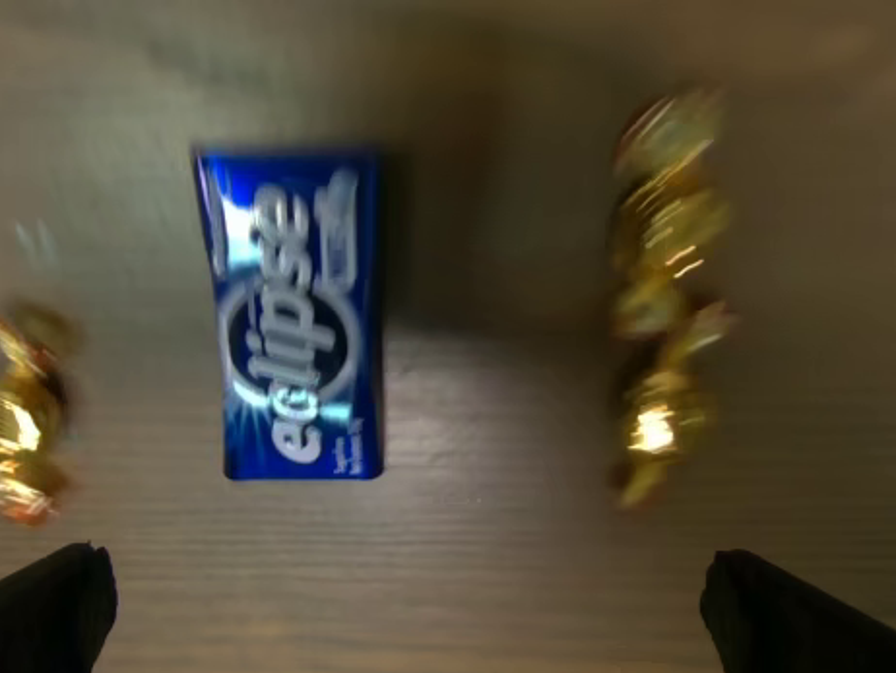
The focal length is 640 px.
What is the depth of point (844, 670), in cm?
7.0
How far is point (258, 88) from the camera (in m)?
0.146
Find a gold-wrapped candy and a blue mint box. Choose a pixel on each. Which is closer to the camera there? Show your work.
Gold-wrapped candy: pixel (16, 410), depth: about 15.4 cm
Blue mint box: pixel (288, 202), depth: about 13.2 cm
Comparison: 13.2 < 15.4
Closer: blue mint box
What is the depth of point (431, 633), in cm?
19.5
